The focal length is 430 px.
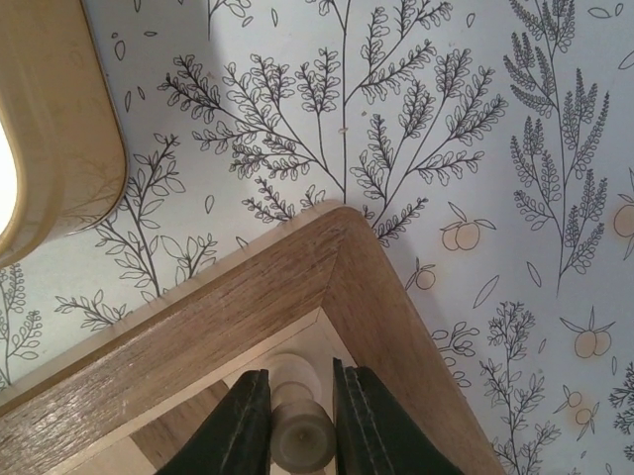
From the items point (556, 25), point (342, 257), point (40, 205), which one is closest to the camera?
point (40, 205)

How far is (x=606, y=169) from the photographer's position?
14.9 centimetres

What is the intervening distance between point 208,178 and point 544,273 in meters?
0.12

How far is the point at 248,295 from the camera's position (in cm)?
11.1

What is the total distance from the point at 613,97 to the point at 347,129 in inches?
3.60

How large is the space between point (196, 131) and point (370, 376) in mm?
86

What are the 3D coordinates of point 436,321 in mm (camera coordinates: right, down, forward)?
(41, 29, 149)

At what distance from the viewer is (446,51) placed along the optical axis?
0.436 feet

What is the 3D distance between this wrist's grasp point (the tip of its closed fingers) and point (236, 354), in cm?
2.7

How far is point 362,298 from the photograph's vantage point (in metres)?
0.12

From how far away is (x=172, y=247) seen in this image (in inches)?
5.12

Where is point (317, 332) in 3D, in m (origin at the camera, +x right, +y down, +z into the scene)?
(0.000, 0.026, 0.116)

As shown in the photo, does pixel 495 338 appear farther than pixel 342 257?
Yes

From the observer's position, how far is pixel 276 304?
11.3 centimetres

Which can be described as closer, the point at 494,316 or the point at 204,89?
the point at 204,89

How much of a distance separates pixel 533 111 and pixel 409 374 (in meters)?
0.09

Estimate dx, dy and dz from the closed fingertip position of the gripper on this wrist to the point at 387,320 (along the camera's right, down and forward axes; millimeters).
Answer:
(21, -12, 24)

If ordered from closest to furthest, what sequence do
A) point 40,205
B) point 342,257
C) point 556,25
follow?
point 40,205 → point 342,257 → point 556,25

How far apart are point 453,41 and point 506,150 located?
39mm

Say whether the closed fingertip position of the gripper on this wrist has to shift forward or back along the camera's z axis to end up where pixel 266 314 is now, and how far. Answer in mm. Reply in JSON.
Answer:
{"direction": "forward", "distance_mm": 18}

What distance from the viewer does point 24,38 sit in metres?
0.07

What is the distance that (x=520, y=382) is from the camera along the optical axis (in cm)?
15.8

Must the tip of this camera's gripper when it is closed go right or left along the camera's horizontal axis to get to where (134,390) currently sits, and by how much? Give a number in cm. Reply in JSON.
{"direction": "left", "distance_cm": 4.7}

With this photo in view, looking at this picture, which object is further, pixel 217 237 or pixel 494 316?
pixel 494 316

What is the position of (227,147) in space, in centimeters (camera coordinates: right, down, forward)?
(-2.7, -2.7, 12.7)

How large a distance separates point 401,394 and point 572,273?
3.15 inches

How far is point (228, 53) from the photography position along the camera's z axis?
123 mm
